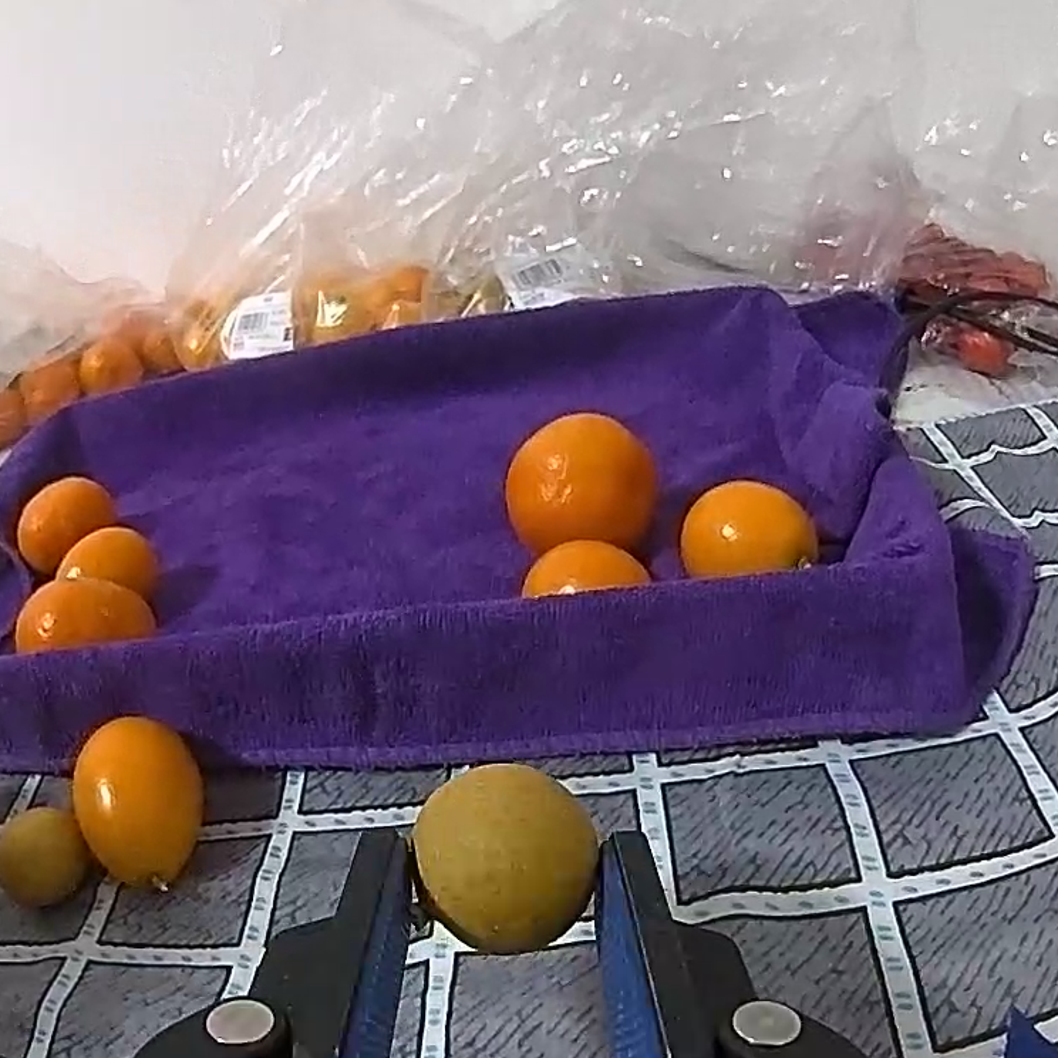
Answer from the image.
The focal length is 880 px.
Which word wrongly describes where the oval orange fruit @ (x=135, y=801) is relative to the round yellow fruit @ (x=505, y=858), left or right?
right
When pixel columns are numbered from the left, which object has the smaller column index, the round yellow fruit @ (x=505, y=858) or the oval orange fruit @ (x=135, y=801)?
the oval orange fruit
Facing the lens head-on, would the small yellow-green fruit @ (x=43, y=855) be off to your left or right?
right
